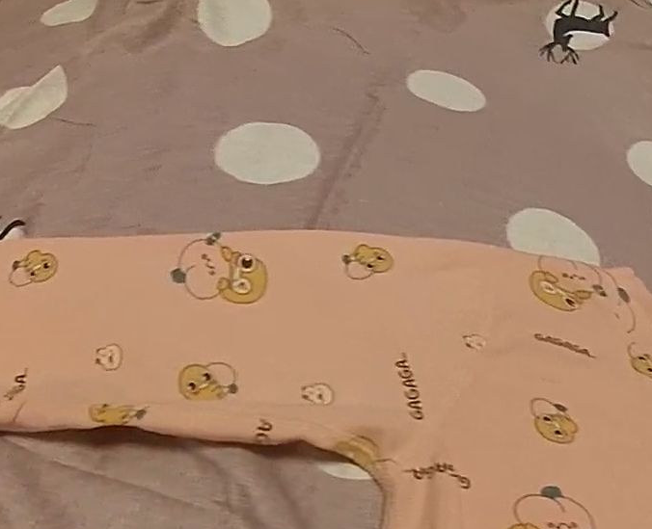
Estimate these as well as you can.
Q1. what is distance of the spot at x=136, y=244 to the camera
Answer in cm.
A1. About 30.8 cm.

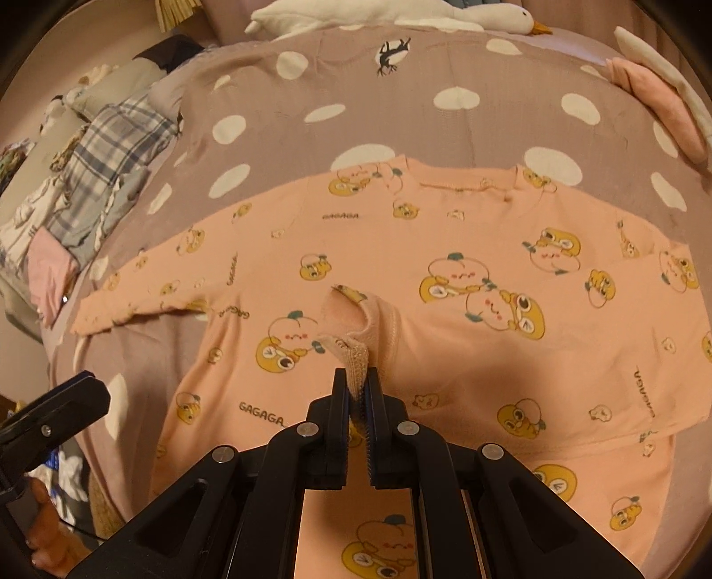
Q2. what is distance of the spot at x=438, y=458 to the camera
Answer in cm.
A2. About 6.6 cm.

